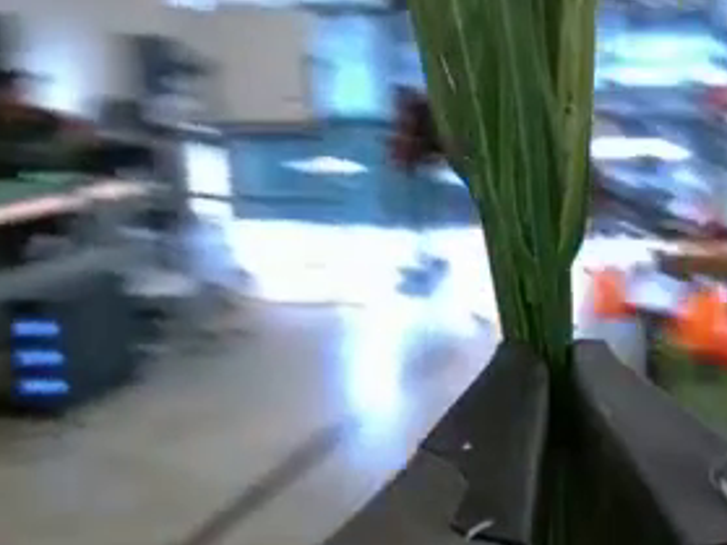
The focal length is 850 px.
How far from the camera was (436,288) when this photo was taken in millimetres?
4834

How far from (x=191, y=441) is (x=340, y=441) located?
1.788 feet

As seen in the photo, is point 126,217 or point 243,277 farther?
point 243,277

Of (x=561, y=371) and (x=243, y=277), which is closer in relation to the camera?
(x=561, y=371)

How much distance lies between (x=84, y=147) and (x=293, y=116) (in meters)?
1.251

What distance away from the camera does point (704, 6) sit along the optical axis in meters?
3.866

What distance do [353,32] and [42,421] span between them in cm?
259.8

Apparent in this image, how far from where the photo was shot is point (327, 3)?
4.785m

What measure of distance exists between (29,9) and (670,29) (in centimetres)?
310.4

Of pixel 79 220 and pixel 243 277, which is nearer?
pixel 79 220

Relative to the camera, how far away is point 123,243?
12.927 ft

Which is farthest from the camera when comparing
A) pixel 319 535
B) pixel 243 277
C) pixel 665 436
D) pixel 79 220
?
pixel 243 277

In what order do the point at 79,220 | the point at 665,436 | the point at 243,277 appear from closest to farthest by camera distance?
the point at 665,436, the point at 79,220, the point at 243,277

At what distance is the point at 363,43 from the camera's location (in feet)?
15.619

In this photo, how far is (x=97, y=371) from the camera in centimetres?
363.1

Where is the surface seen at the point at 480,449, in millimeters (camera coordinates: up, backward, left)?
(-16, -75, -11)

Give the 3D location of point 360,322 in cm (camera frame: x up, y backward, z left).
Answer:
(-25.2, -445.2, -0.4)

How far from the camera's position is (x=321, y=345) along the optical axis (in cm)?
412.2

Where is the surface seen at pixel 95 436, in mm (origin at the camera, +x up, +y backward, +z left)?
(-602, -3306, 974)

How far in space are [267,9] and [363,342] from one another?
206.1cm

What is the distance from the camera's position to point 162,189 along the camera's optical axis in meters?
4.518

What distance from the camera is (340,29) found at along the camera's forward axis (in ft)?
15.689

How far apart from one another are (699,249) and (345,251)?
3.135 meters
